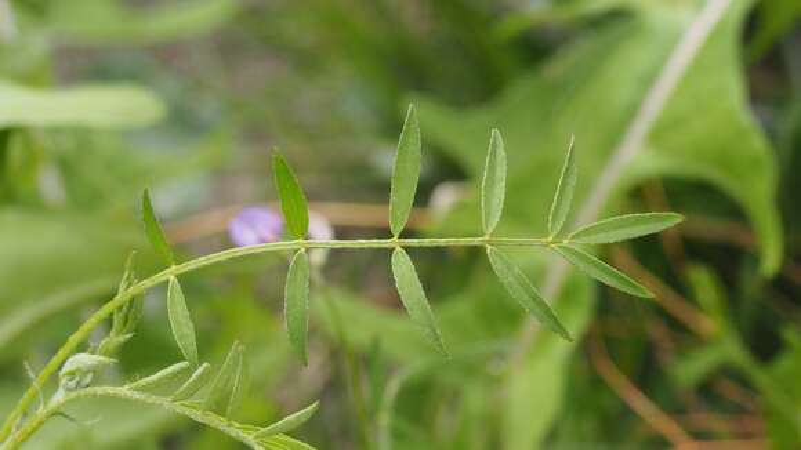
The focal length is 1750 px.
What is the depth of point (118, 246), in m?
0.416
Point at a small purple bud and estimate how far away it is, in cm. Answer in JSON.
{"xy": [256, 227], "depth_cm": 31.3}
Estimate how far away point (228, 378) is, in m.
0.219
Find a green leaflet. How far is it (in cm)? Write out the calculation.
Position in the image: (405, 173)
Endpoints: (397, 236), (413, 105)
Size in the image = √((413 − 397)² + (236 − 105)²) = 132 px
Real size ≈ 1.7 cm
Distance from the camera = focal length × real size ÷ size in the image = 1750 × 1.7 ÷ 132 = 22.5 cm
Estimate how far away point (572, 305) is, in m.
0.407
